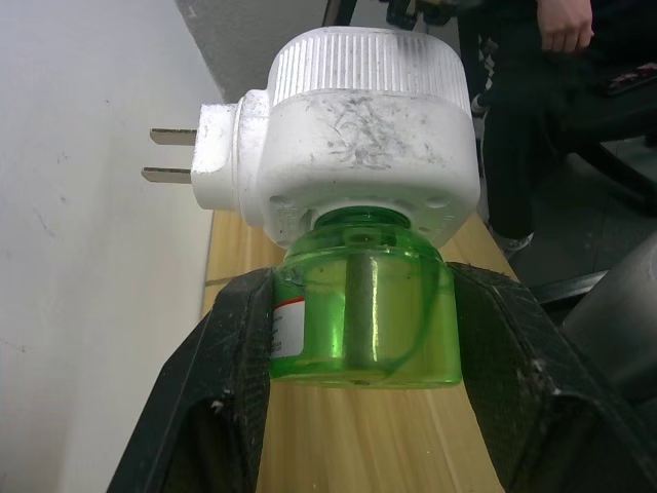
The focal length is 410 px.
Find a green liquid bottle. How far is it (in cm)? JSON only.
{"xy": [364, 319], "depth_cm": 7.5}
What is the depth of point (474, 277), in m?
0.083
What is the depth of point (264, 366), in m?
0.077
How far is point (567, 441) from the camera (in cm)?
5.9
